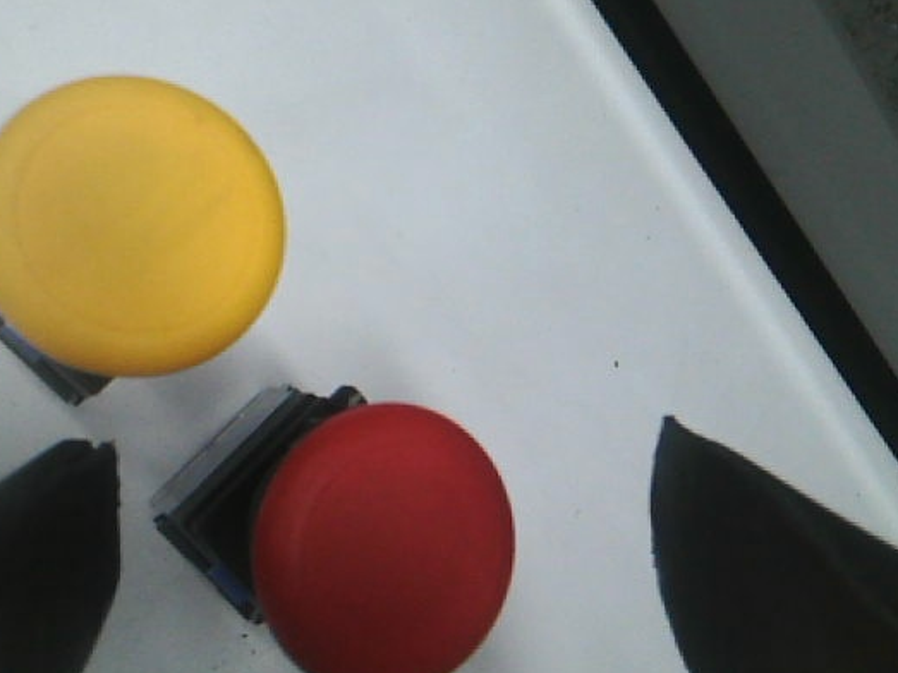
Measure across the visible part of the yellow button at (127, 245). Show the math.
Actual size: about 3.8 cm
Edge pixels: (127, 78), (127, 375)
Apparent size = 375 - 78 = 297 px
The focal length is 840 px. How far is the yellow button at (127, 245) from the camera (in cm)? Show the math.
Distance from the camera = focal length * actual size / apparent size = 840 * 3.8 / 297 = 10.7 cm
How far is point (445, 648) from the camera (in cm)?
11.6
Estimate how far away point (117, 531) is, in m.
0.117
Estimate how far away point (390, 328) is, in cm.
20.1
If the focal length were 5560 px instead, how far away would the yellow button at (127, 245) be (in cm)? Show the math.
Distance from the camera = focal length * actual size / apparent size = 5560 * 3.8 / 297 = 71.1 cm
